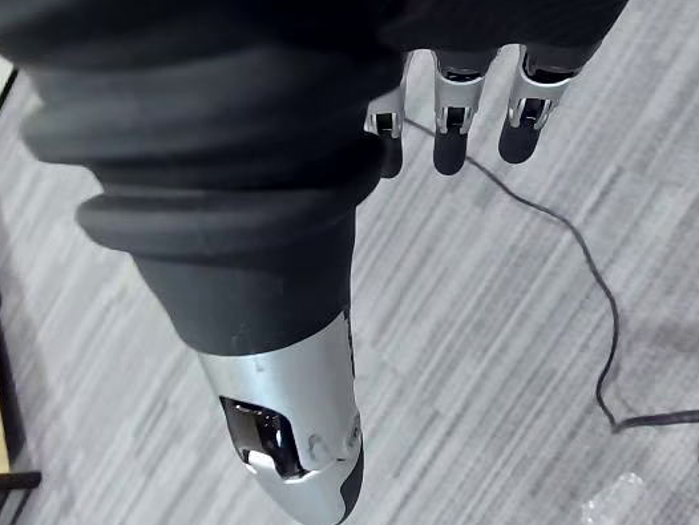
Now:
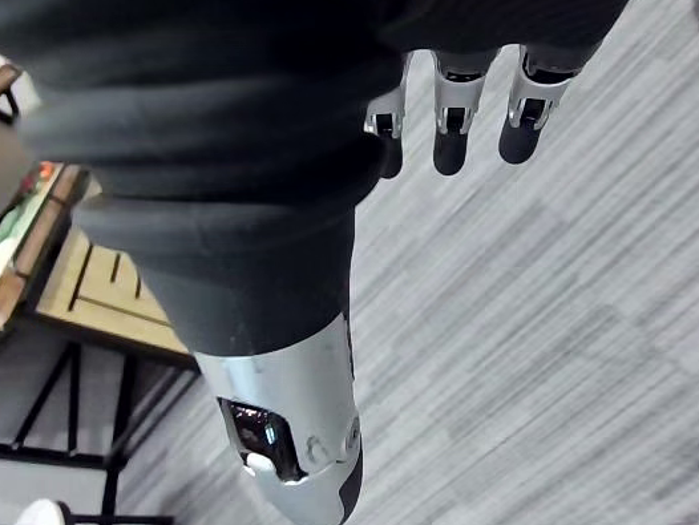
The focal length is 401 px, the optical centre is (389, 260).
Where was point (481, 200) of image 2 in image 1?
hidden
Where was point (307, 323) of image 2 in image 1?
on the gripper
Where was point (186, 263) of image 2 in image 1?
on the gripper
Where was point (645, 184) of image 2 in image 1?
[394, 220]
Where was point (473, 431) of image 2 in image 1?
hidden
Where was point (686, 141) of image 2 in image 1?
[417, 184]
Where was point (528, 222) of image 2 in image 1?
hidden
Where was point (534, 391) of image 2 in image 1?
hidden
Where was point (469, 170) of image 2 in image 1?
hidden
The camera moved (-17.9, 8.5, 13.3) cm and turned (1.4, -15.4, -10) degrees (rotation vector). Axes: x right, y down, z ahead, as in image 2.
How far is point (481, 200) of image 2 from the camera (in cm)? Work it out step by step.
Match in image 1: hidden, so can't triangulate
Depth by eye ≈ 90.0 cm
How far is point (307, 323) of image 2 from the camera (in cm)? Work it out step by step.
Match in image 1: it moves with the camera, so can't triangulate
Depth by eye ≈ 7.4 cm
